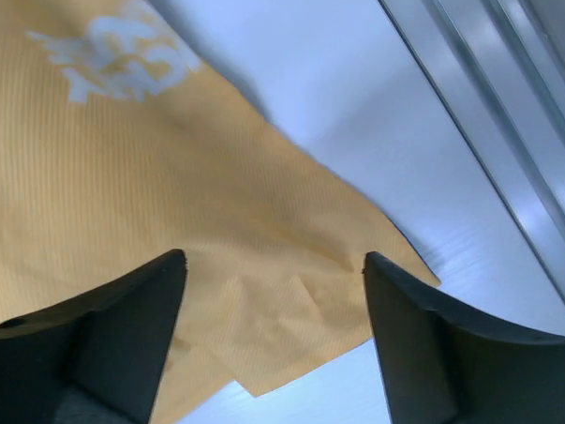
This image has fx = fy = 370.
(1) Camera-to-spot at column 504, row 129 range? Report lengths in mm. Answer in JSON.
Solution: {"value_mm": 244}
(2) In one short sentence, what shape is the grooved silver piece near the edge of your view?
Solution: It is long and straight, with parallel grooves running along it.
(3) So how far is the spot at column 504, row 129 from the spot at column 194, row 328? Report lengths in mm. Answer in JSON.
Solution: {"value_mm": 253}
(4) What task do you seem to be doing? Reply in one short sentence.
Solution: I seem to be handling a piece of fabric, perhaps to grasp or fold it.
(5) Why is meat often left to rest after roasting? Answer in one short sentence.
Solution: Resting lets the meat hold on to more of its juices when it is cut.
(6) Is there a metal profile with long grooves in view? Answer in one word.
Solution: Yes
